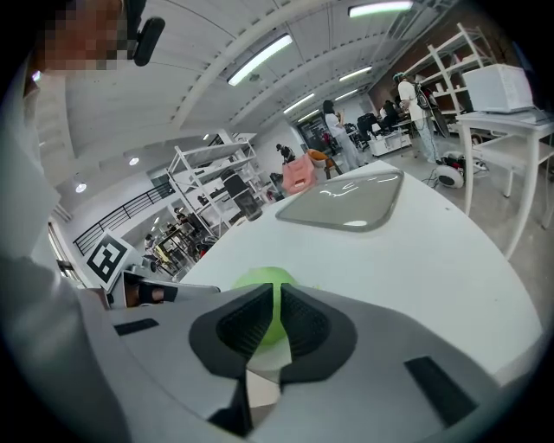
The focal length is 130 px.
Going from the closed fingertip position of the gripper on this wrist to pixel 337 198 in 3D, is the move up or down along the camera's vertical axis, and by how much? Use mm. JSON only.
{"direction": "up", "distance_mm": 110}

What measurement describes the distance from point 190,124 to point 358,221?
3.662 metres

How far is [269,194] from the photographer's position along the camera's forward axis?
148.40 inches

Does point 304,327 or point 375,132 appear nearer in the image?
point 304,327

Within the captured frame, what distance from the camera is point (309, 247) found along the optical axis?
0.244 metres

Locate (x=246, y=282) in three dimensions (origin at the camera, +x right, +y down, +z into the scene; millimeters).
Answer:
(-36, 78, 149)

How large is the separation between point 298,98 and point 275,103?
1054 mm

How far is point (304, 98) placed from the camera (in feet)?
11.130

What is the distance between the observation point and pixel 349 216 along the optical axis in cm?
24.9

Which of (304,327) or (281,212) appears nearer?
(304,327)

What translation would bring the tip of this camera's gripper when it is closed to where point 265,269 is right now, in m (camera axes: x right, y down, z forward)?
(-0.006, 0.012, 0.054)

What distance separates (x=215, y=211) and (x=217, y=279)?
192.6cm

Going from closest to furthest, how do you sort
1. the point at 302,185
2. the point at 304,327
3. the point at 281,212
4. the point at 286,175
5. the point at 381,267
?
the point at 304,327, the point at 381,267, the point at 281,212, the point at 302,185, the point at 286,175

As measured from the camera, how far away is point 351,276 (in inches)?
5.85

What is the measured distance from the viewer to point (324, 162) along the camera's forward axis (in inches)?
81.30

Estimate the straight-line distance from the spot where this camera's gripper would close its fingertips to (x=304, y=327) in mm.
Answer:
48

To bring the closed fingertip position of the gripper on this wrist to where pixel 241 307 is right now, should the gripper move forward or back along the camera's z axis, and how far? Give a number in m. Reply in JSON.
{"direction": "back", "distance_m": 0.034}

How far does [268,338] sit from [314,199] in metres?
0.398

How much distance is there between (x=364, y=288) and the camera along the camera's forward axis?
0.124 m

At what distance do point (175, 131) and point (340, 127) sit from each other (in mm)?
3334

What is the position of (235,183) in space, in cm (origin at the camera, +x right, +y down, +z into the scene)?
(-17.7, -15.4, 55.0)

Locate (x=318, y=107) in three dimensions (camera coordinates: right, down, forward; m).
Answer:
(1.919, -4.901, 4.571)

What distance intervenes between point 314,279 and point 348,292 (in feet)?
0.173

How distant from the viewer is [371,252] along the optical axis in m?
0.158

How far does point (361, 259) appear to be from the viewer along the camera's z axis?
0.522ft

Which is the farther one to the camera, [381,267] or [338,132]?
[338,132]

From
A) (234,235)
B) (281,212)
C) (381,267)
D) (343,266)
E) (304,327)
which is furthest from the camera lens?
(234,235)
